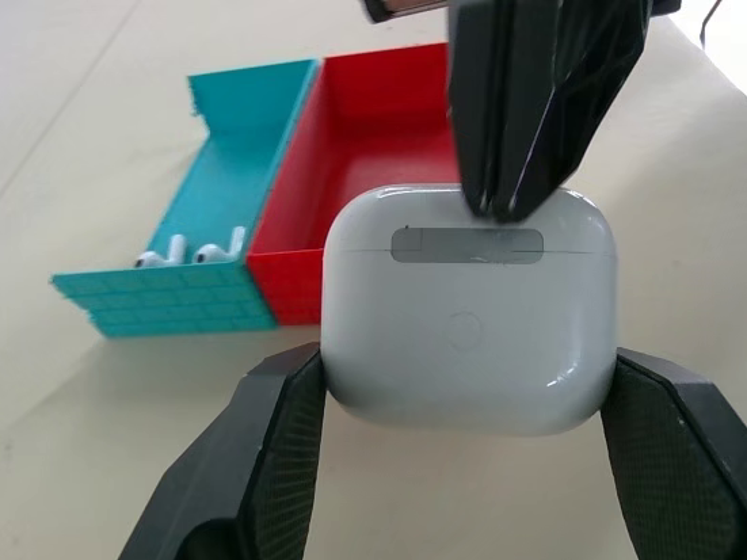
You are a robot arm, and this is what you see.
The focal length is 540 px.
Input: How much length does the white case have?
Output: around 2.0 inches
Input: Measure the width of the white case from the image.
Output: around 1.4 inches
Input: What's farther from the viewpoint: the tiny glossy white earbud at (178, 243) or the white case?
Output: the tiny glossy white earbud
